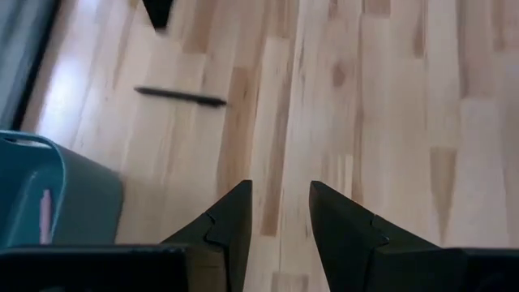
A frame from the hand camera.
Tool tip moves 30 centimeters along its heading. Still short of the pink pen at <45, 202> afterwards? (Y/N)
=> N
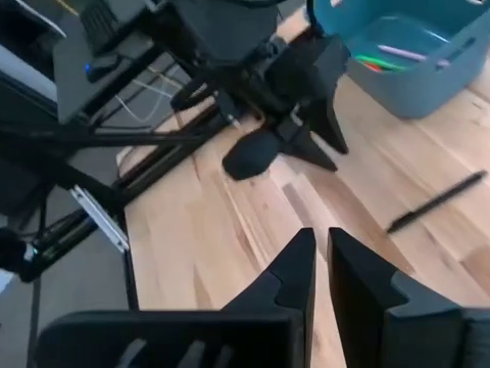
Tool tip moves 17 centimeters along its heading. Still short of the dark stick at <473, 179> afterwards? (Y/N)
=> Y
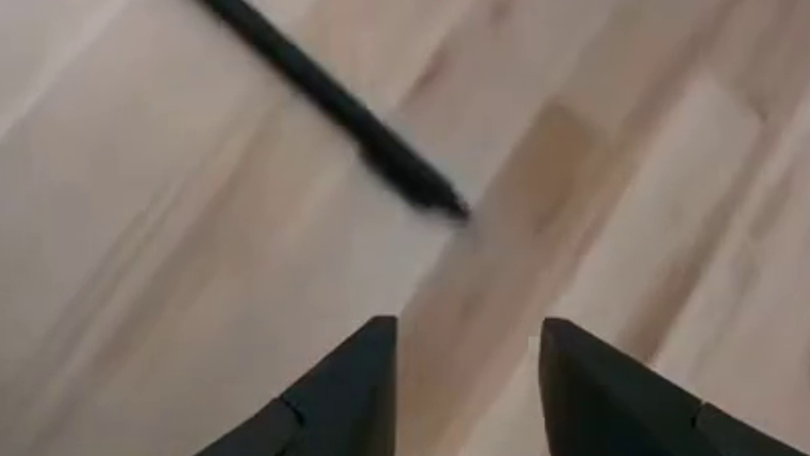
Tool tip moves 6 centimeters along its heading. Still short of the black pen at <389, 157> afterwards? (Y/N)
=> Y
